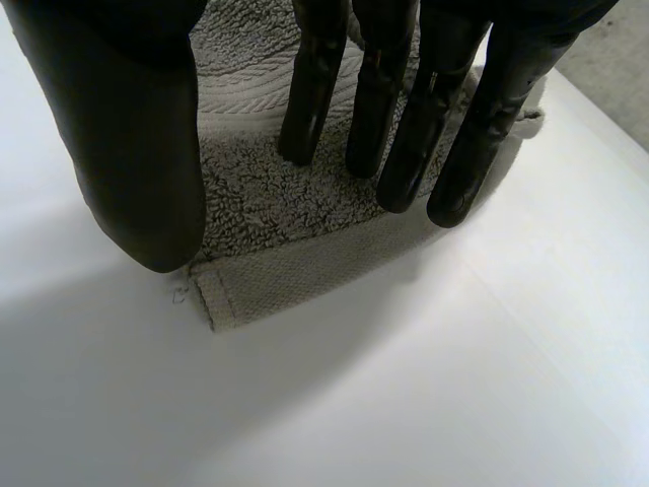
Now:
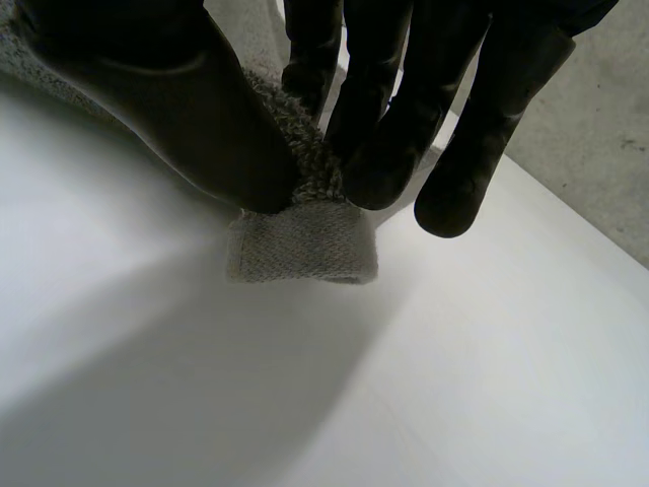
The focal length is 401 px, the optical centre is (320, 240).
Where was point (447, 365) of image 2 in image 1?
[532, 261]
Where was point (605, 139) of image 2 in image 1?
out of view
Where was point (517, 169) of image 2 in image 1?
[620, 133]
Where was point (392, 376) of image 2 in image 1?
[479, 253]
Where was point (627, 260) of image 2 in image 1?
out of view
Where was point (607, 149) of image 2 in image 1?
out of view
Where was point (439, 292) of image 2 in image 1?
[528, 205]
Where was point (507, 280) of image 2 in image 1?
[599, 216]
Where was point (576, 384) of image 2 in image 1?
out of view
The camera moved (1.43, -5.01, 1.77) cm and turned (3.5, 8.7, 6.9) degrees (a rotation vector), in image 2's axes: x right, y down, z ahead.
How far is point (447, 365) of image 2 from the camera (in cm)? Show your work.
In image 1: (532, 261)
Lens distortion: small
Without the rotation = (532, 261) rotated by (-3.5, -8.7, -6.9) degrees = (462, 263)
Shift in y = 263 - 365 = -102 px
Pixels from centre = 263 - 240 = 23 px
Depth = (focal length · move down - pixels from centre · move ahead) / shift = (401 · (-5.01) - 23 · 1.77) / (-102) = (-2009.01 - 40.71) / (-102) = -2049.72 / (-102) = 20.1 cm
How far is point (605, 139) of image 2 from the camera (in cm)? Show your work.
In image 1: out of view, so can't triangulate
Estimated depth ≈ 53.5 cm
